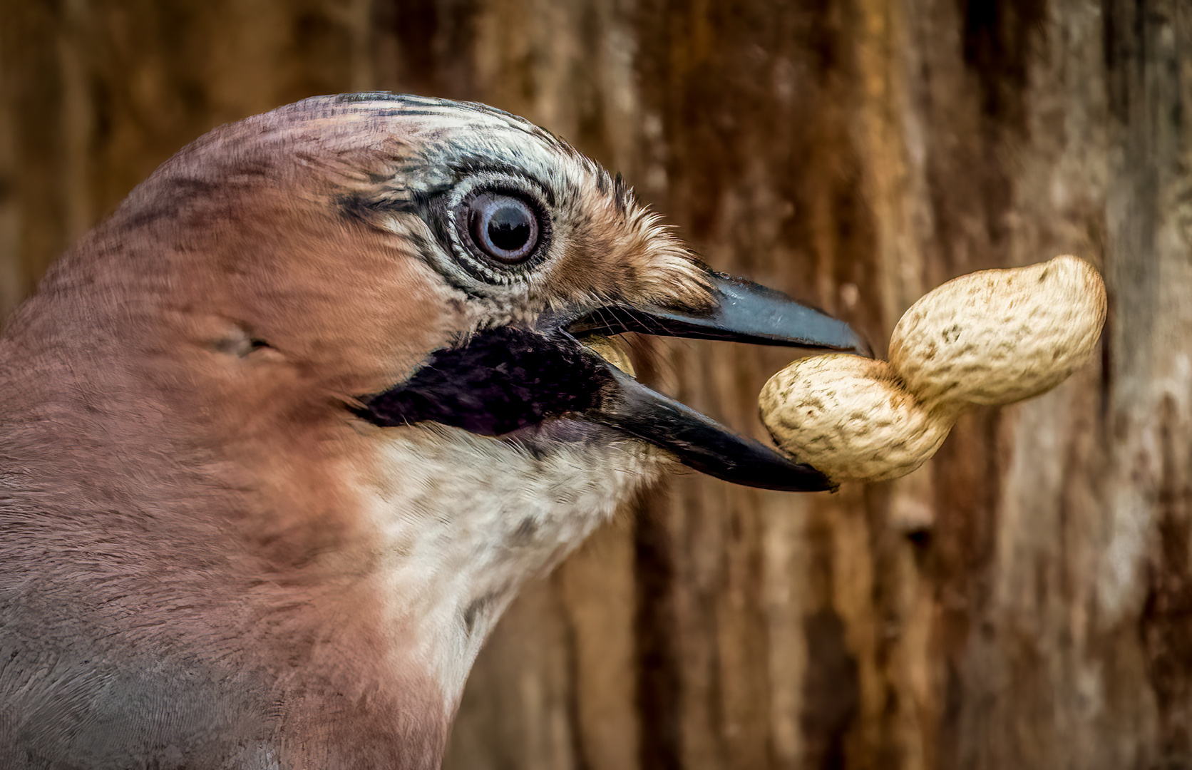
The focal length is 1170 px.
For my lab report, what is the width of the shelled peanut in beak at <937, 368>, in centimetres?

roughly 1.1 cm

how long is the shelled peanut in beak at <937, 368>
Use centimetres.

roughly 3.5 cm

